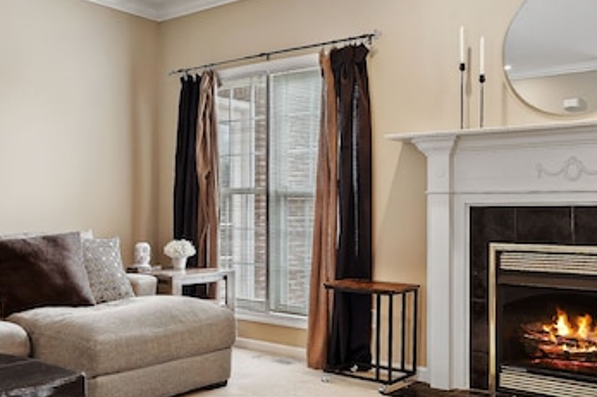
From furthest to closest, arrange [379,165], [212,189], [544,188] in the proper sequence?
[212,189]
[379,165]
[544,188]

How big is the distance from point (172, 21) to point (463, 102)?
9.17 feet

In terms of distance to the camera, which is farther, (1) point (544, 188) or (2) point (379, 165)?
(2) point (379, 165)

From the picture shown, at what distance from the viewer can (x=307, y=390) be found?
3.98 meters

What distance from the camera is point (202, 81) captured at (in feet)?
17.7

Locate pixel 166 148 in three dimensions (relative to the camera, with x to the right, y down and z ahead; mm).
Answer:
(-1131, -425, 5778)

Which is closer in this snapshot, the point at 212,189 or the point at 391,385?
the point at 391,385

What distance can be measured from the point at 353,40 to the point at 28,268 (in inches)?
99.5

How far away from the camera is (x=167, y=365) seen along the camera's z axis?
3733 millimetres

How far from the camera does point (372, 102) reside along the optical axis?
449cm

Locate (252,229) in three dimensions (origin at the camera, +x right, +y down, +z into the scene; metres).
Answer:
(-0.37, 0.24, 5.31)

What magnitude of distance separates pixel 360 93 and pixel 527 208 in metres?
1.33

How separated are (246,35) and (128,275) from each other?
6.65 feet

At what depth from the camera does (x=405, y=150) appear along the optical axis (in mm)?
4353

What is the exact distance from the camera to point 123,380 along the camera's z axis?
3.49m

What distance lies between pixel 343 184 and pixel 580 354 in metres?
1.76

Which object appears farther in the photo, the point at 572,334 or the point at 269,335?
the point at 269,335

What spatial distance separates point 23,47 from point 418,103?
9.22ft

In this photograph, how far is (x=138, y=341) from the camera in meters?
3.59

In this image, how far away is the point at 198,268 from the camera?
17.1 ft

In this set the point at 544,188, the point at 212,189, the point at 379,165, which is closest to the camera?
the point at 544,188

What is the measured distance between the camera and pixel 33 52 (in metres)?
4.88

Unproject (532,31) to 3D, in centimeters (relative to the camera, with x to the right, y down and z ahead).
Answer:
(132, -94, 383)
